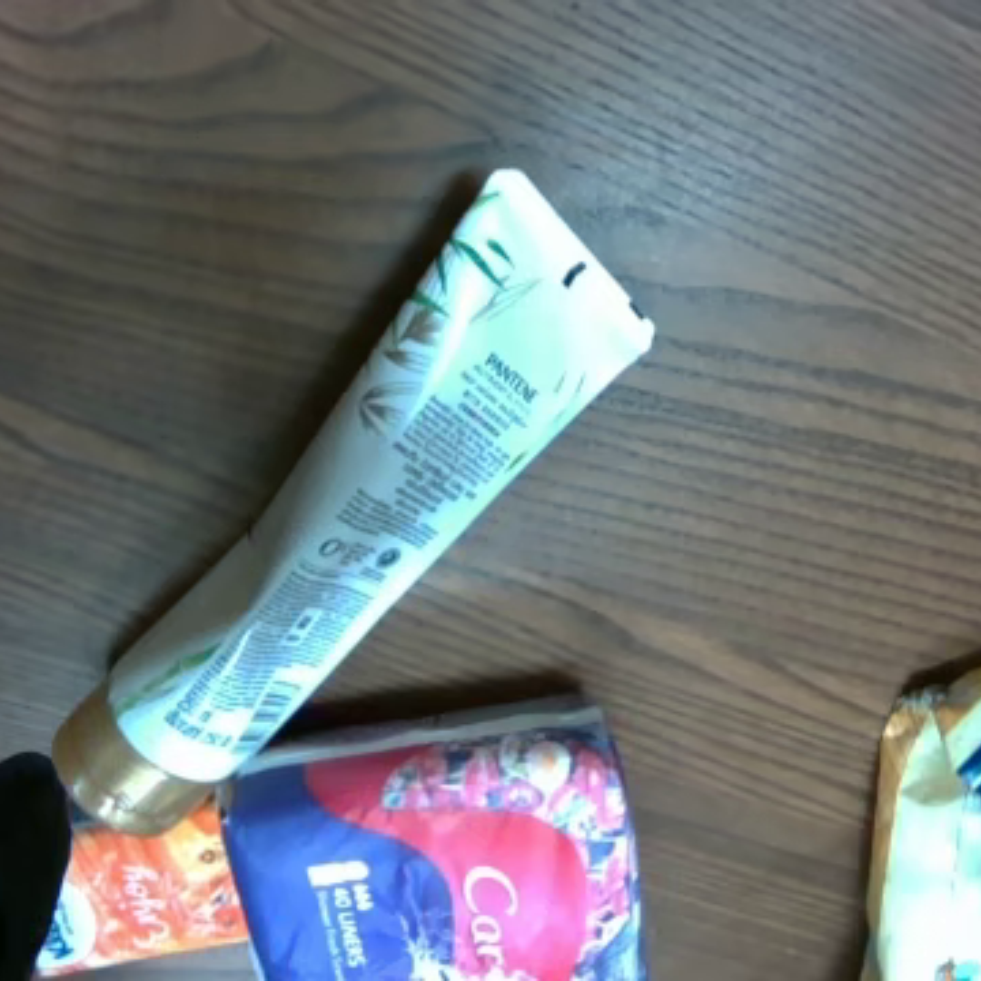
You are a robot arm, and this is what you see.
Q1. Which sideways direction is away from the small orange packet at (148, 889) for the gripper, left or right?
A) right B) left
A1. A

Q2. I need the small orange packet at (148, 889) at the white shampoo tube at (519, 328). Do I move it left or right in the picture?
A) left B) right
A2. B

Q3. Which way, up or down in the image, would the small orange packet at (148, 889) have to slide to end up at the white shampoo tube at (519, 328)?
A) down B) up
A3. B

